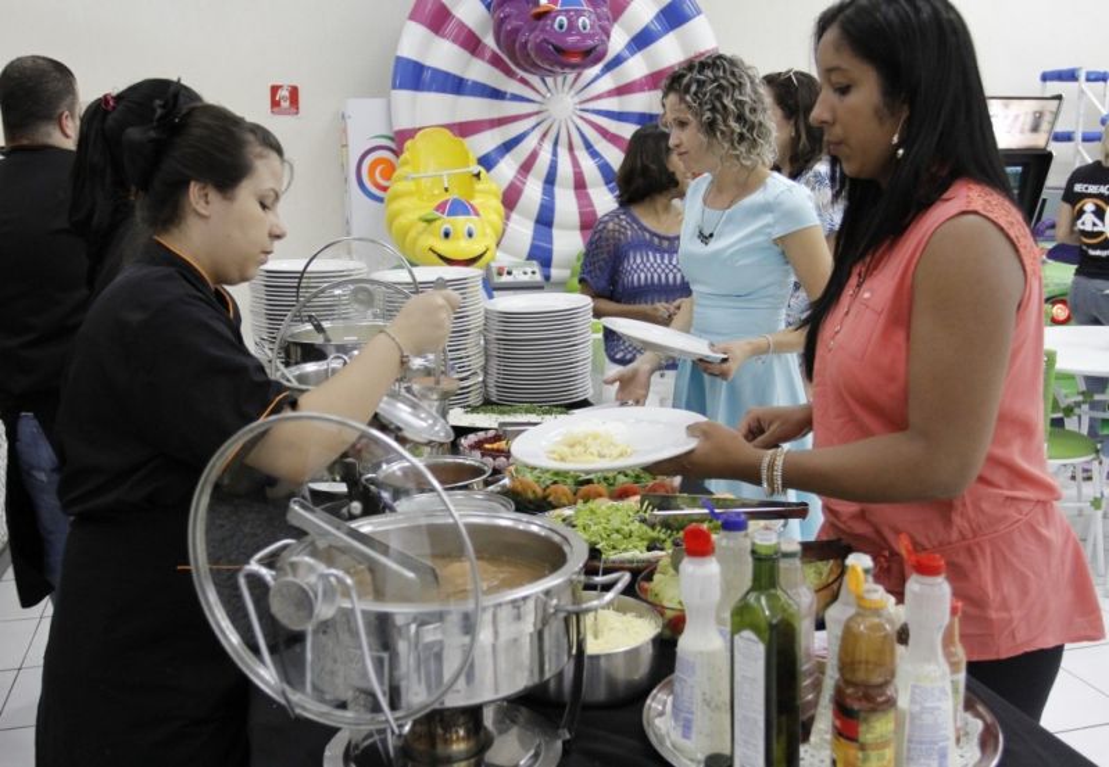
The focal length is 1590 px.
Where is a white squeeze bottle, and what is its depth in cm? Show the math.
Position in the image: (701, 658)
Endpoints: (698, 524), (701, 757)
Size in pixels = √((701 − 698)² + (757 − 524)²) = 233 px
True size ≈ 22.7 cm
Depth = focal length × true size ÷ size in pixels = 1590 × 22.7 ÷ 233 = 154.9 cm
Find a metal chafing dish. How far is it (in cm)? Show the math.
Position in the image: (381, 601)
Endpoints: (197, 497), (572, 705)
Size in pixels = √((572 − 197)² + (705 − 497)²) = 429 px
True size ≈ 40.4 cm
Depth = focal length × true size ÷ size in pixels = 1590 × 40.4 ÷ 429 = 149.7 cm
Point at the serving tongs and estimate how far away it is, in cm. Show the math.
Position in the image: (698, 512)
Endpoints: (640, 508), (808, 509)
Size in pixels = √((808 − 640)² + (509 − 508)²) = 168 px
True size ≈ 22.8 cm
Depth = focal length × true size ÷ size in pixels = 1590 × 22.8 ÷ 168 = 215.8 cm
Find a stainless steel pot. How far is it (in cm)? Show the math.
Position in the image: (447, 626)
Endpoints: (311, 653), (625, 573)
Size in pixels = √((625 − 311)² + (653 − 573)²) = 324 px
True size ≈ 30.3 cm
Depth = focal length × true size ÷ size in pixels = 1590 × 30.3 ÷ 324 = 148.7 cm
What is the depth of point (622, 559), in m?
2.055
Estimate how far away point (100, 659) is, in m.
1.901
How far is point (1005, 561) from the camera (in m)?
1.837
